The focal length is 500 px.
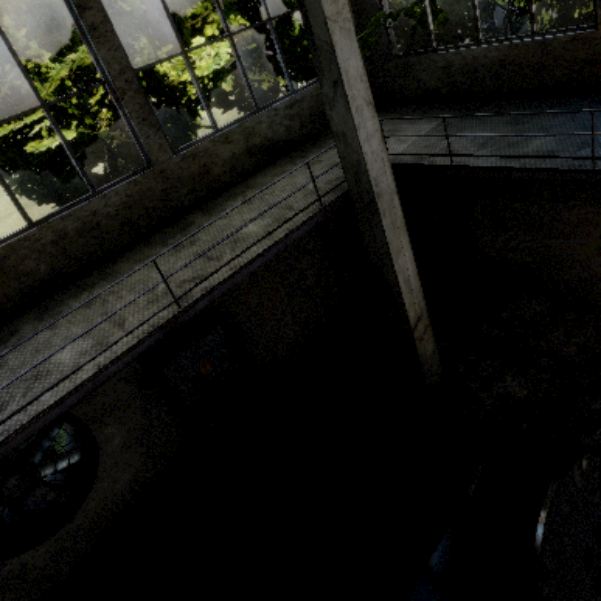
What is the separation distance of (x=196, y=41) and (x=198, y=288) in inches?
357

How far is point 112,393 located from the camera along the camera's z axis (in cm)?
814

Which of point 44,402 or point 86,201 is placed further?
point 86,201

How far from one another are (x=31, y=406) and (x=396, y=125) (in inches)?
276

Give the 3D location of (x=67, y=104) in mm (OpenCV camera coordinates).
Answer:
(-5196, -4464, 11384)

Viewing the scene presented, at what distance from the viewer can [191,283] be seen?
6151 millimetres

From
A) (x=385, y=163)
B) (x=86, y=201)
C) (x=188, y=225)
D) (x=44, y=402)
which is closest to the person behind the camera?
(x=44, y=402)

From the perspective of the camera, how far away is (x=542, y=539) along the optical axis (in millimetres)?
4353

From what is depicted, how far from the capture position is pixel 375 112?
20.7 ft

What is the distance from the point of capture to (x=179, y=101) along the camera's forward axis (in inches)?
464

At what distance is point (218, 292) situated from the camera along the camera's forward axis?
610 centimetres

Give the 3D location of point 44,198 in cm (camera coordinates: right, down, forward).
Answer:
(-719, -299, 1461)

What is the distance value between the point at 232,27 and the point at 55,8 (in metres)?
7.79

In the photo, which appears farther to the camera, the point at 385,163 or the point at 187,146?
the point at 187,146

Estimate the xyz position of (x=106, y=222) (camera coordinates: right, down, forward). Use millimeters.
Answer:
(-2788, -1171, 7436)

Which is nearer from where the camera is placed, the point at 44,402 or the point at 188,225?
the point at 44,402

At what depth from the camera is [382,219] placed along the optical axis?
6868mm

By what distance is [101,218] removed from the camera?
24.2 ft

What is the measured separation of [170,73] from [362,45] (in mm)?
5619

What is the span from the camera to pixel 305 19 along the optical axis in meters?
5.77

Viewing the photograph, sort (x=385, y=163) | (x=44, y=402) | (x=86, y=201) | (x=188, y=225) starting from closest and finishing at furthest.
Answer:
1. (x=44, y=402)
2. (x=385, y=163)
3. (x=86, y=201)
4. (x=188, y=225)

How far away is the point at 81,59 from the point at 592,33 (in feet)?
35.2

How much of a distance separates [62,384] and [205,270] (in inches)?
78.2
